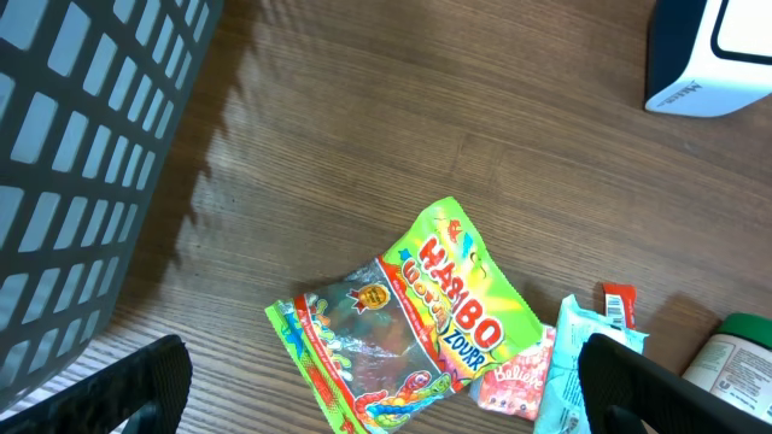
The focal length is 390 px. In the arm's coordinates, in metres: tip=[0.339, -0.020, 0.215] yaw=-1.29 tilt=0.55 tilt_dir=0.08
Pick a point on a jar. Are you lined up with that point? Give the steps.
Jar: at (730, 369)
Where the gripper would land: (351, 283)
Offset right in the picture: about 0.302 m
Offset up in the picture: about -0.066 m
Picture right, in the arm's axes = (cos(yaw), sin(yaw)) = (cos(-1.29), sin(-1.29)) = (0.277, -0.961)
Picture up, in the arm's axes = (-sin(yaw), cos(yaw)) = (0.961, 0.277)
Move = offset right * picture right + offset up * picture up = 0.302 * (0.277, -0.961) + (-0.066) * (0.961, 0.277) = (0.020, -0.309) m
New position = tip + move = (0.339, -0.020) + (0.020, -0.309) = (0.359, -0.329) m
Distance to move = sqrt(0.020^2 + (-0.309)^2) = 0.310 m
Lined up (within 0.02 m)? 0.310 >= 0.02, so no
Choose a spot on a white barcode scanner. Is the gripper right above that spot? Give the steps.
White barcode scanner: at (708, 77)
Where the gripper would land: (351, 283)
Offset right in the picture: about 0.281 m
Offset up in the picture: about 0.168 m
Picture right, in the arm's axes = (cos(yaw), sin(yaw)) = (cos(-1.29), sin(-1.29)) = (0.277, -0.961)
Picture up, in the arm's axes = (-sin(yaw), cos(yaw)) = (0.961, 0.277)
Move = offset right * picture right + offset up * picture up = 0.281 * (0.277, -0.961) + 0.168 * (0.961, 0.277) = (0.239, -0.224) m
New position = tip + move = (0.339, -0.020) + (0.239, -0.224) = (0.578, -0.244) m
Distance to move = sqrt(0.239^2 + (-0.224)^2) = 0.328 m
Lined up (within 0.02 m)? 0.328 >= 0.02, so no
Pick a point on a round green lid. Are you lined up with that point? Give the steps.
Round green lid: at (749, 326)
Where the gripper would land: (351, 283)
Offset right in the picture: about 0.325 m
Offset up in the picture: about -0.032 m
Picture right, in the arm's axes = (cos(yaw), sin(yaw)) = (cos(-1.29), sin(-1.29)) = (0.277, -0.961)
Picture up, in the arm's axes = (-sin(yaw), cos(yaw)) = (0.961, 0.277)
Move = offset right * picture right + offset up * picture up = 0.325 * (0.277, -0.961) + (-0.032) * (0.961, 0.277) = (0.059, -0.321) m
New position = tip + move = (0.339, -0.020) + (0.059, -0.321) = (0.398, -0.341) m
Distance to move = sqrt(0.059^2 + (-0.321)^2) = 0.326 m
Lined up (within 0.02 m)? 0.326 >= 0.02, so no
